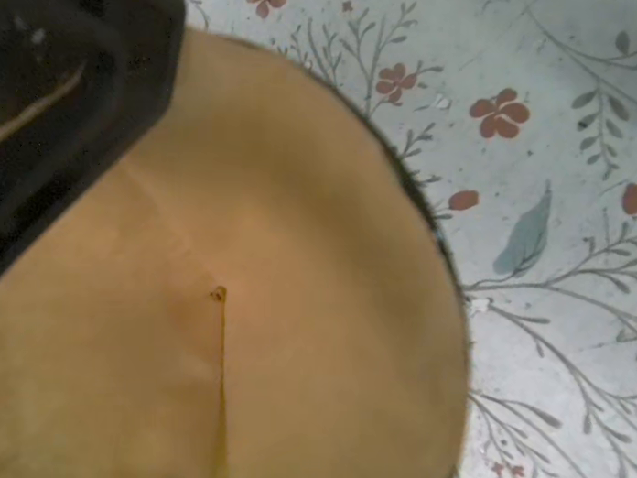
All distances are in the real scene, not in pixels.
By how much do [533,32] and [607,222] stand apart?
65mm

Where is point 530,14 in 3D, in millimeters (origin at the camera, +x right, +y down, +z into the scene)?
(66, -70, 249)

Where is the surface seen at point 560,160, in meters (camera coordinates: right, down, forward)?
(0.076, -0.023, 0.247)

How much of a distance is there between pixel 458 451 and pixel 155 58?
0.06 m

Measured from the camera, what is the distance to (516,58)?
9.79 inches

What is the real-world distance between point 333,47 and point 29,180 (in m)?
0.20

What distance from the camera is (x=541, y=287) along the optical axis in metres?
0.24

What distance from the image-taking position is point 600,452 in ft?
0.80

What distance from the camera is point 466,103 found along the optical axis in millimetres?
249

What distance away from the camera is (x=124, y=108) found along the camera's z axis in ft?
0.24

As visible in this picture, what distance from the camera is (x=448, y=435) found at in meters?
0.09

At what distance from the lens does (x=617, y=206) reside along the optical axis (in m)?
0.25

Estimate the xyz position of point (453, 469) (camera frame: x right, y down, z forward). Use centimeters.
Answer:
(1.6, 2.8, 8.6)

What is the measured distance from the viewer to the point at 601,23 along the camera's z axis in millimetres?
248

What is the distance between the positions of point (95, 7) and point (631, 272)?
220 millimetres

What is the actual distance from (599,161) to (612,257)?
0.099ft

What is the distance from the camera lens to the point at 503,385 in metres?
0.24
